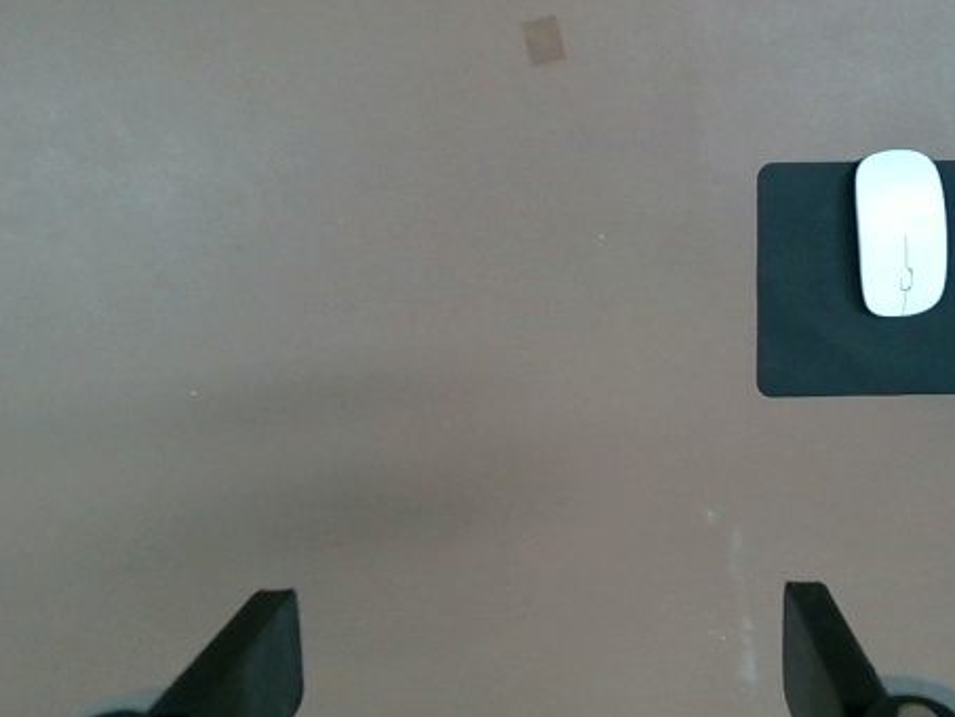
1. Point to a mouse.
(901, 233)
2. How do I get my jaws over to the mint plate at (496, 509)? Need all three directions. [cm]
Not in this picture.
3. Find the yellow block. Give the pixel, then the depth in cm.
Not in view.
